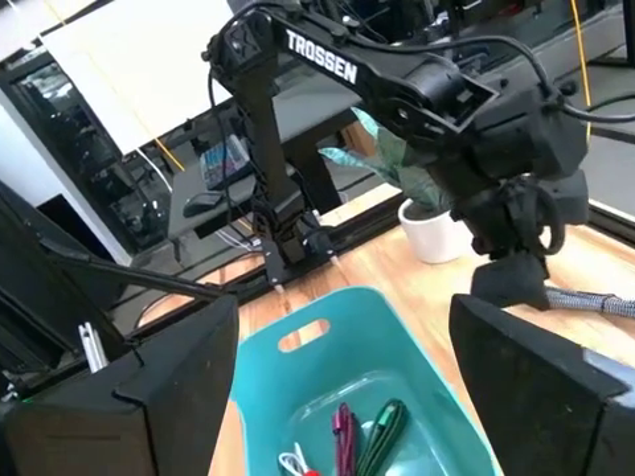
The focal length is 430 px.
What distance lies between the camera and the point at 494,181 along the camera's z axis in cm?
40.7

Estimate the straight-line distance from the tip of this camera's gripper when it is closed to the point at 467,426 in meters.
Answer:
0.236

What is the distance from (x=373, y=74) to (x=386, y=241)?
1.212 feet

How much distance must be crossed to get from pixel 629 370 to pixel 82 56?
10.455 feet

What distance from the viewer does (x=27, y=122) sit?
313.4cm

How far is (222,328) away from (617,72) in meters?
3.625

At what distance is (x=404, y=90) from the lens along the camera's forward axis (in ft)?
1.296

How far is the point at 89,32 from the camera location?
2.576 metres

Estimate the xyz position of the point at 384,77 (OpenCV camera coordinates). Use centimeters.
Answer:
(6.3, -15.1, 40.2)

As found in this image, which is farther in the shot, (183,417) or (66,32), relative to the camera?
(66,32)

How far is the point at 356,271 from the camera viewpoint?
2.289ft

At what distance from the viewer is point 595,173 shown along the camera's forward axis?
80.94 inches

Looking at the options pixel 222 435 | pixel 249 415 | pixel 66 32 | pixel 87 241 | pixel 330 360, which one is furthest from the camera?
pixel 87 241

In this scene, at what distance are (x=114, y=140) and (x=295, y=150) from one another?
2.303 metres

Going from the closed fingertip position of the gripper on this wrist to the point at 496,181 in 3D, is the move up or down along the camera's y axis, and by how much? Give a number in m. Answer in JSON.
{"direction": "up", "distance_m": 0.072}

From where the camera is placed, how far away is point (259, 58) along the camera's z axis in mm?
497

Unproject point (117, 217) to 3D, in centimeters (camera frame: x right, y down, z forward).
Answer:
(-169.8, -17.4, 357.3)

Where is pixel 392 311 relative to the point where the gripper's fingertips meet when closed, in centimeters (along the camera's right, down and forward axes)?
(6.1, 5.0, 29.0)

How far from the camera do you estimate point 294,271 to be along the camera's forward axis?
29.15 inches

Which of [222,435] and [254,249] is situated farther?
[254,249]

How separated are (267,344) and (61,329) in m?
2.869

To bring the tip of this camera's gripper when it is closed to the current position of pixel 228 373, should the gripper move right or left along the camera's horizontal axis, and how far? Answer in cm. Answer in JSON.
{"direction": "left", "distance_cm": 2.8}

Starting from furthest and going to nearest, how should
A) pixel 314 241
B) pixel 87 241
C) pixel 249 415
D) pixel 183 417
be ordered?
pixel 87 241 > pixel 314 241 > pixel 249 415 > pixel 183 417

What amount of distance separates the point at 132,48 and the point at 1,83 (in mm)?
1243

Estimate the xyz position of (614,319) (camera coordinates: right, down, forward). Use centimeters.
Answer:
(30.2, 8.3, 43.7)

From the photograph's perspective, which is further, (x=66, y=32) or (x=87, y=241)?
(x=87, y=241)

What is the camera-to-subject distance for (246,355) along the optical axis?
0.452 m
